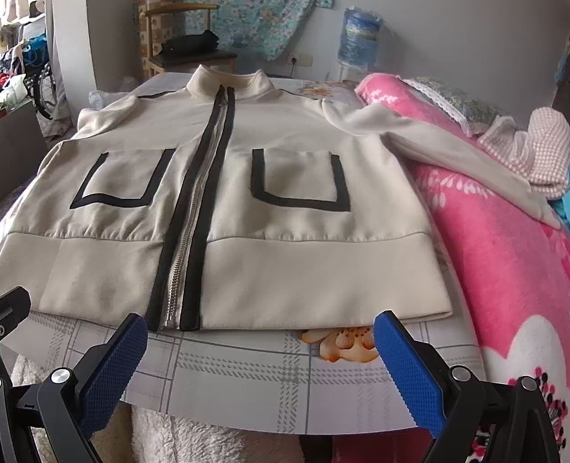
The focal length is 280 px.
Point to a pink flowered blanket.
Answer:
(528, 282)

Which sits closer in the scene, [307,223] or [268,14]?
[307,223]

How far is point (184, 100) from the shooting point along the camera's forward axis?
0.505m

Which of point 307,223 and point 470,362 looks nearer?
point 470,362

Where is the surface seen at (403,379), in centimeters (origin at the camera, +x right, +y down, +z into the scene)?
(4.2, 5.0, 8.0)

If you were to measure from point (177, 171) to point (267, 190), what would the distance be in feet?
0.391

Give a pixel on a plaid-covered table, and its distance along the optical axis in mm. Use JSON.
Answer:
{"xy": [247, 373], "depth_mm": 184}

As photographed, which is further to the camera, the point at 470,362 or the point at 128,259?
the point at 128,259

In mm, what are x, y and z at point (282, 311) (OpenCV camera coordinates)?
(-2, 63, 214)

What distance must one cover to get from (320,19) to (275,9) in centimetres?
29.8

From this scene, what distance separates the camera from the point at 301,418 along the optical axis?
0.530 feet

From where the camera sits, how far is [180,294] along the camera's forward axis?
22.0 centimetres

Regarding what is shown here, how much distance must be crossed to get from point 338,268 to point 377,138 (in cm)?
21.6

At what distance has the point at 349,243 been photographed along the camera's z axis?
256mm

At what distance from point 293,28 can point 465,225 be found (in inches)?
67.35

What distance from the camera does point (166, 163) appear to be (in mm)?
339

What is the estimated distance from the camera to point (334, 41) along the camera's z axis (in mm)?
1521

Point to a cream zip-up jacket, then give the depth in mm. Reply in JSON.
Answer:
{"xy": [278, 224], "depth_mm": 275}

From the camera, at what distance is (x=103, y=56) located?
1.116 meters

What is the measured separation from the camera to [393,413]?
161 millimetres
